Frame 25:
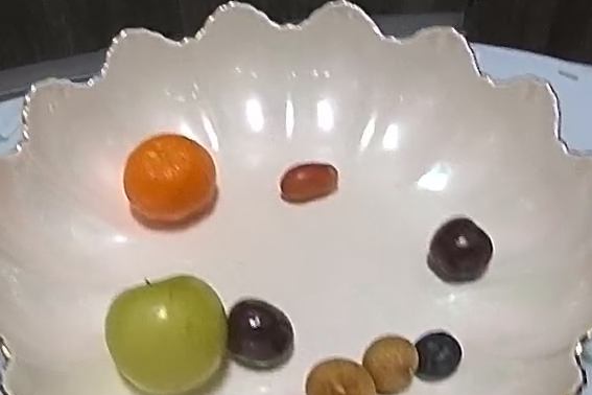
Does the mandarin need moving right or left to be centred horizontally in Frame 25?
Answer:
right
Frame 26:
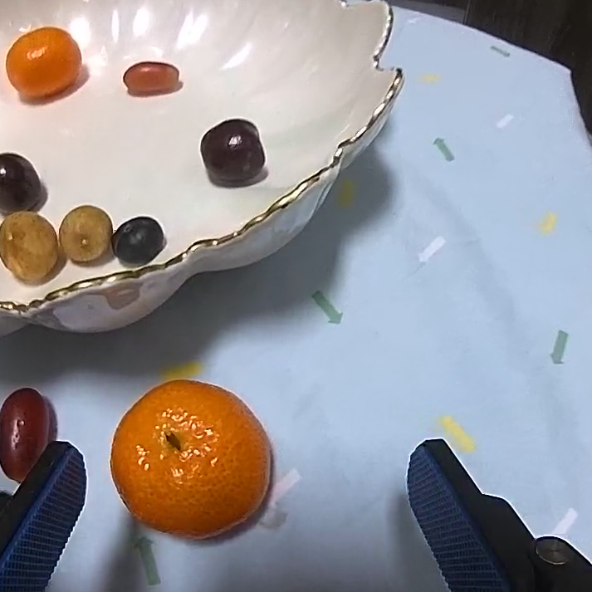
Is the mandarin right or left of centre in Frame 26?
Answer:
left
